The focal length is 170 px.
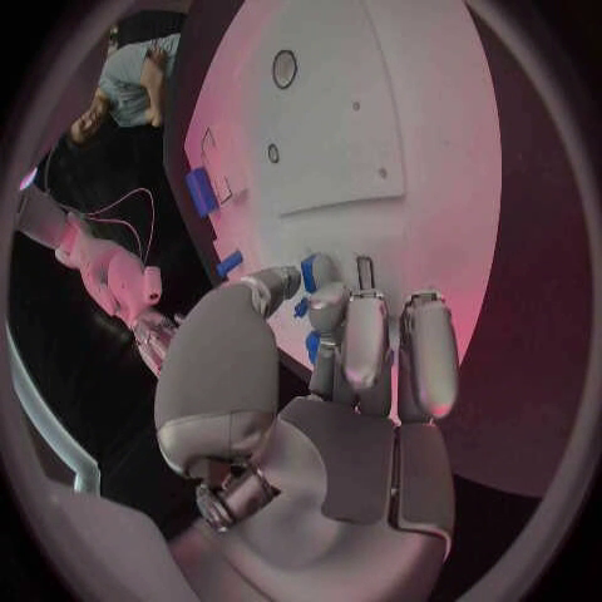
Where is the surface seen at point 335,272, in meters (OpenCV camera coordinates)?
(0.025, -0.017, 0.132)

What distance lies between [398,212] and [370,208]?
1.7 cm

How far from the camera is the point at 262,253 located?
0.20 metres

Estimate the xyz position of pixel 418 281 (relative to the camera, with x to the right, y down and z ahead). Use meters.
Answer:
(0.073, -0.010, 0.094)

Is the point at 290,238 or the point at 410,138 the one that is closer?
the point at 410,138

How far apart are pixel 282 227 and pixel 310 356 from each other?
133 millimetres

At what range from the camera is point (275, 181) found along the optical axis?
0.413 ft

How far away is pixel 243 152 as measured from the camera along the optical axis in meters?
0.13

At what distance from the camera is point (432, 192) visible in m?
0.07

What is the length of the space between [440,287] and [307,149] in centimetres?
10.9

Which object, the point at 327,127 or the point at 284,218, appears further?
the point at 284,218

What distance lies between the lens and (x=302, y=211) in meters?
0.13

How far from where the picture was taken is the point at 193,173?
0.628ft

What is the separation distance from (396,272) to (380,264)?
0.038 feet

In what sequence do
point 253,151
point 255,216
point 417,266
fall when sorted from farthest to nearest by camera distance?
1. point 255,216
2. point 253,151
3. point 417,266

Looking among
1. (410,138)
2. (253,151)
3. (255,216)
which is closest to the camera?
(410,138)

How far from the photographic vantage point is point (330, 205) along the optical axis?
0.370 ft

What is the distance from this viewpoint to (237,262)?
228 millimetres

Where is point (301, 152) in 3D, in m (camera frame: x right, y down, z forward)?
(-0.001, -0.078, 0.098)

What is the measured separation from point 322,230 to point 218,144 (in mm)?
130

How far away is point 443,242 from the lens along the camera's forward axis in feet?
0.24

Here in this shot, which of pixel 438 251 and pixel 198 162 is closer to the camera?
pixel 438 251
